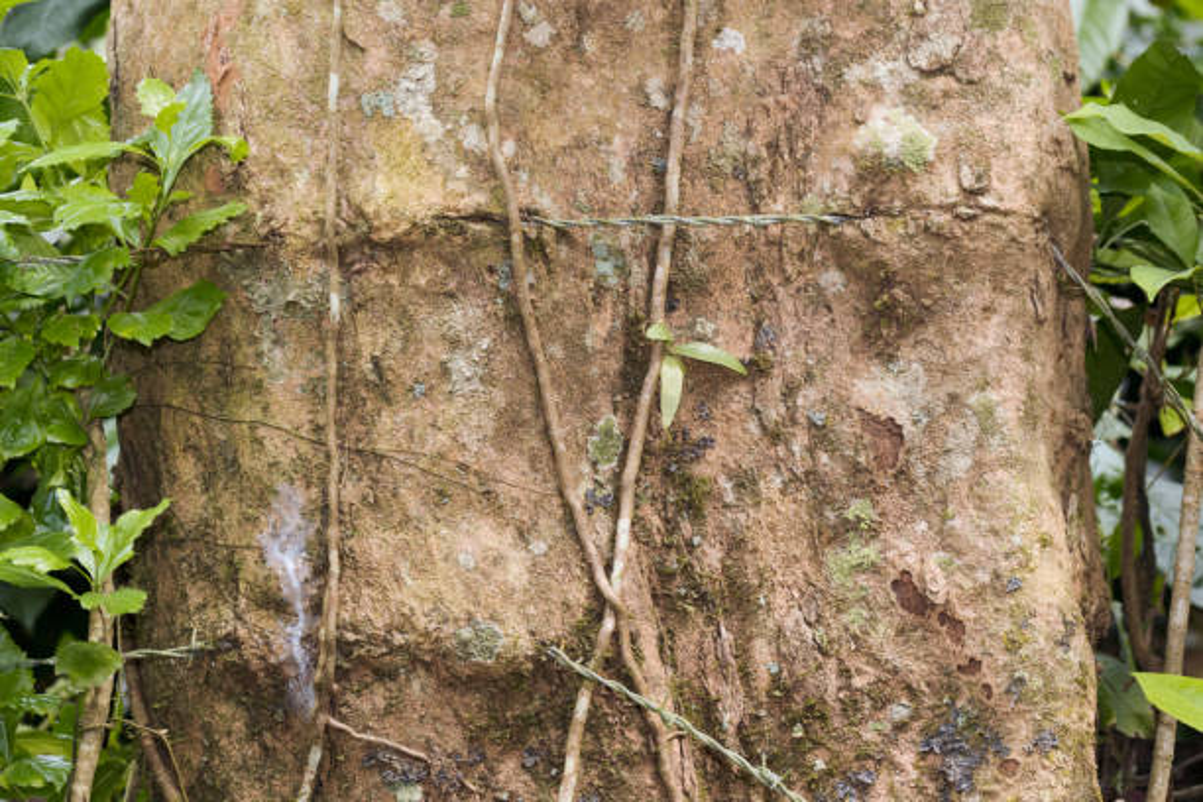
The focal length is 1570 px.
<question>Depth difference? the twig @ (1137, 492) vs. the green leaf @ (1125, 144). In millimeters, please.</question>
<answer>146 millimetres</answer>
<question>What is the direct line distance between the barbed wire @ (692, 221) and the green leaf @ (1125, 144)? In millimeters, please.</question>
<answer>257 millimetres</answer>
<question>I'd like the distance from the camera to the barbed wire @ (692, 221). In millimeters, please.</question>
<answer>878 millimetres</answer>
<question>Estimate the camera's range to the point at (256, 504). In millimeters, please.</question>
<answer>882 millimetres</answer>
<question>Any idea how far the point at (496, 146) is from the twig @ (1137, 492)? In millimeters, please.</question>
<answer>495 millimetres</answer>
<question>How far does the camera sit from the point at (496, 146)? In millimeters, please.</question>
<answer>883 millimetres</answer>
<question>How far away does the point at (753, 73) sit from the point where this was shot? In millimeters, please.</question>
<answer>898 millimetres</answer>
